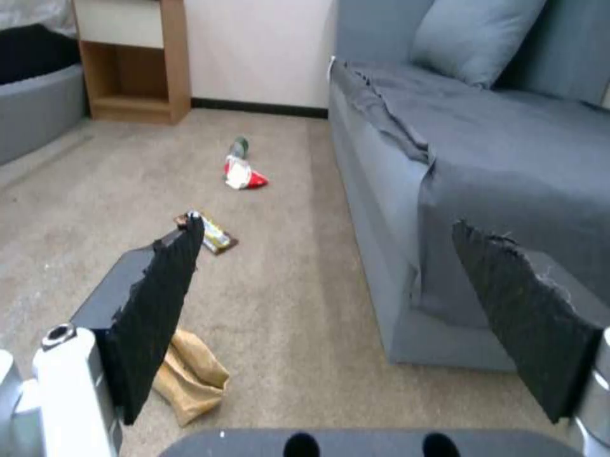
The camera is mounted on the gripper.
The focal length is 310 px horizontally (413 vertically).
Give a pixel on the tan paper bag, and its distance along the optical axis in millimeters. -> column 188, row 384, 478 mm
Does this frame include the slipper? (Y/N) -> N.
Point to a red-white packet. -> column 243, row 176
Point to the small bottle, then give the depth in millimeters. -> column 240, row 146, 1261 mm
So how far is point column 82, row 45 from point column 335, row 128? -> Roughly 1200 mm.
